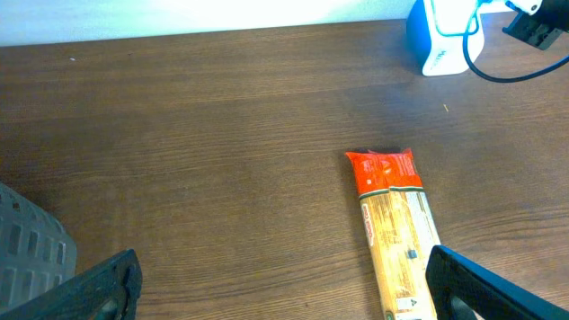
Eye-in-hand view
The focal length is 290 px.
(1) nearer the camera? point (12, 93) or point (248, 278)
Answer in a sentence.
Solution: The nearer one is point (248, 278).
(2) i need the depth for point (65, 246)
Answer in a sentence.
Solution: It's 30.6 centimeters away.
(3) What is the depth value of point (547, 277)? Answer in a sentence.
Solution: The camera is 35.9 centimeters from point (547, 277).
